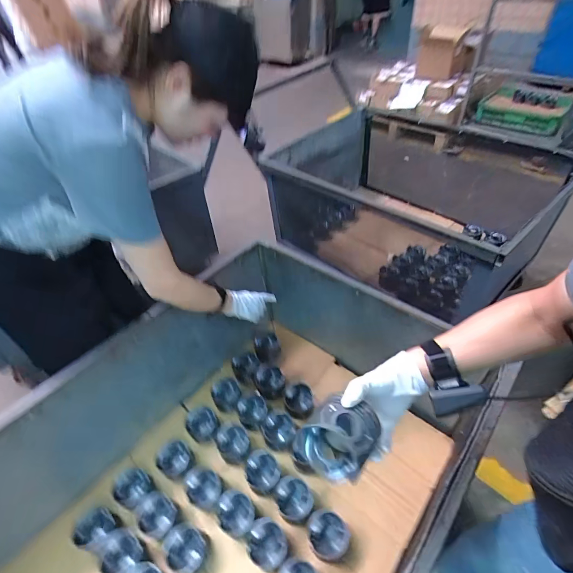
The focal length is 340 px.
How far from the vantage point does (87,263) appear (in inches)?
32.18

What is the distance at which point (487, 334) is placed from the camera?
44.1 cm

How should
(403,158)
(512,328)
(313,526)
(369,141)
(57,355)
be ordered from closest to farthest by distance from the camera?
(512,328), (313,526), (57,355), (369,141), (403,158)

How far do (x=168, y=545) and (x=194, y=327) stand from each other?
0.54 metres

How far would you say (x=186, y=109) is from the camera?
0.64 metres

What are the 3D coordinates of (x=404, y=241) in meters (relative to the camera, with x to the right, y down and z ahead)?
(0.575, -0.220, 1.655)

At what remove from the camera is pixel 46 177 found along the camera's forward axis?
1.898ft

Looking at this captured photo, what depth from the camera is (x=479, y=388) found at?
451mm

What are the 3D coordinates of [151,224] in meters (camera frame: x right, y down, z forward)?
(-0.258, -0.118, 0.647)

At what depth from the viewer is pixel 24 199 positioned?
0.60m

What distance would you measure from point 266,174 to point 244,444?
1.09 m

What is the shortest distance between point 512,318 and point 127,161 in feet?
2.00

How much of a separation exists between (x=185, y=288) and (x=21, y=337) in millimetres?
532

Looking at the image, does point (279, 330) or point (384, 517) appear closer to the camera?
point (384, 517)

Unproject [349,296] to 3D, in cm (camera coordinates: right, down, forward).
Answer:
(17.7, 2.8, 94.8)

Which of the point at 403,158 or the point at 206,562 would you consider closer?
the point at 206,562

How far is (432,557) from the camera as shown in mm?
495

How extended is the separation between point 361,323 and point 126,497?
772mm

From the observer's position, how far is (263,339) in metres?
1.20

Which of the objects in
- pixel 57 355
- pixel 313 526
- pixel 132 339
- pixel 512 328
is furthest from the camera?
pixel 57 355

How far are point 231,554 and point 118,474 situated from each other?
35.7cm

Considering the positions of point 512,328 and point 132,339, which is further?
point 132,339

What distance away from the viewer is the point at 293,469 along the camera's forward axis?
913 millimetres
